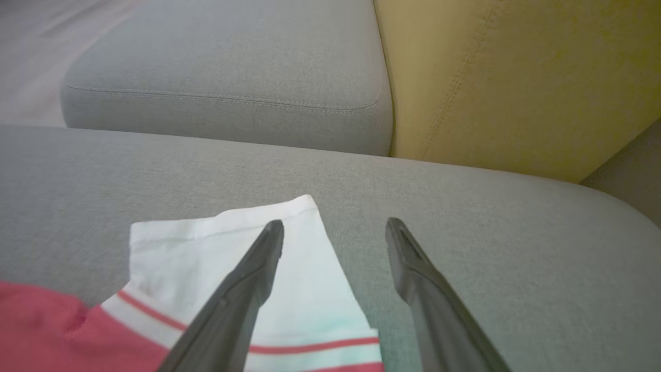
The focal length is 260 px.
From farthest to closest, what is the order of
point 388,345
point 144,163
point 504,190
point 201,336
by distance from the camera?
point 504,190 > point 144,163 > point 388,345 > point 201,336

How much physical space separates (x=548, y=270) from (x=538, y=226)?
0.164ft

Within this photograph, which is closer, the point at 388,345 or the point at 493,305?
the point at 388,345

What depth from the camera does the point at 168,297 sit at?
157mm

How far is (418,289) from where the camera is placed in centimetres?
7.6

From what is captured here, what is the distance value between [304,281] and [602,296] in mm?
234

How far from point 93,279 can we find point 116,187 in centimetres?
8.8

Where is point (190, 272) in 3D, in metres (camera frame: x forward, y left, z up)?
(0.168, 0.093, -0.044)

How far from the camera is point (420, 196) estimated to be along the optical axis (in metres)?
0.240

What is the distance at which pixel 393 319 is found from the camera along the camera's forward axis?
0.162 metres

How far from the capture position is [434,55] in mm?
326

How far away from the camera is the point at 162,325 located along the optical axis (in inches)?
5.70

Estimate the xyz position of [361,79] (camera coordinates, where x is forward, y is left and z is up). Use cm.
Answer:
(42.7, -5.2, 21.4)

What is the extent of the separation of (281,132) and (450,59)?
0.249 m

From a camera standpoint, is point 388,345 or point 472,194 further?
point 472,194

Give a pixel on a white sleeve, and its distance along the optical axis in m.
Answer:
[181, 248], 0.179 m

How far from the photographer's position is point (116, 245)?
177 millimetres

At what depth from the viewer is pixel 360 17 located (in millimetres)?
586
